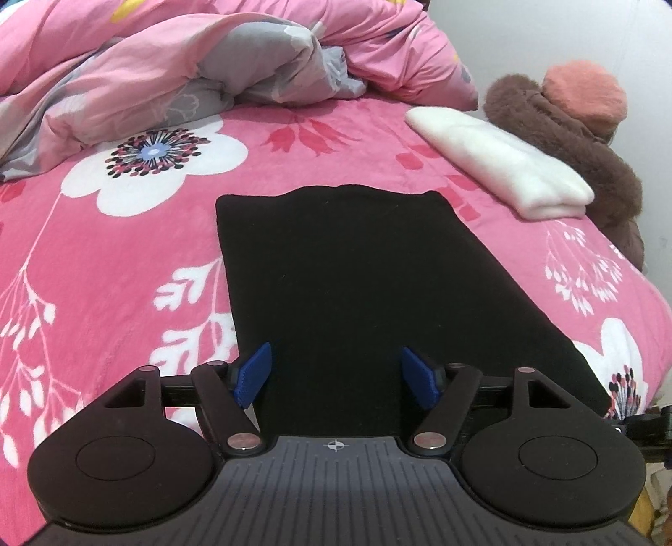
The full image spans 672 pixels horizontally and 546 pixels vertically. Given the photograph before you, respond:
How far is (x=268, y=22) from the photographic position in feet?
0.985

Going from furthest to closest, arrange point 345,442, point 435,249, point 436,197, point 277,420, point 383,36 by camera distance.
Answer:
point 383,36, point 436,197, point 435,249, point 277,420, point 345,442

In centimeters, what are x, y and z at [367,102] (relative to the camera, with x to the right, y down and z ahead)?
(5.9, -33.4, 53.7)

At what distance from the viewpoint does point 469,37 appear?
1.168 metres

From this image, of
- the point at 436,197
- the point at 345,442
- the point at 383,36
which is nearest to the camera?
the point at 345,442

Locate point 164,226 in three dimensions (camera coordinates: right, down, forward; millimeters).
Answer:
(-139, -40, 226)

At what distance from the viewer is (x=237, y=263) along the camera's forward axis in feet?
0.653

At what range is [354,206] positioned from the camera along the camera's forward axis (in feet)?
0.844

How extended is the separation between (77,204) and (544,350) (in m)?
0.421

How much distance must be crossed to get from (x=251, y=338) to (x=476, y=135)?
412 millimetres

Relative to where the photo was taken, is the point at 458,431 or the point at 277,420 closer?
the point at 458,431

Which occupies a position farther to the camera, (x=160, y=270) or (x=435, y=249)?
(x=435, y=249)

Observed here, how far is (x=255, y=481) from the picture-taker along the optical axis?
1.92 inches

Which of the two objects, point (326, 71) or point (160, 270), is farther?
point (326, 71)

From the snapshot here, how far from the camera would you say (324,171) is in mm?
330

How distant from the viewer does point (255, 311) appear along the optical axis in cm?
17.3

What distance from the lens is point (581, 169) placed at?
0.387m

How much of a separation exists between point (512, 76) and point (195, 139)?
62.4 centimetres

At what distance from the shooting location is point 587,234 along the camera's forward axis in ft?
1.159

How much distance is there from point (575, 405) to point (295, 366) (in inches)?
4.72

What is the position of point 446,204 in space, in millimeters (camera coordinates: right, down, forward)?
(105, -68, 284)

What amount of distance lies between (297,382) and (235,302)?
6.5cm

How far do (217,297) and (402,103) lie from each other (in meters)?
0.586
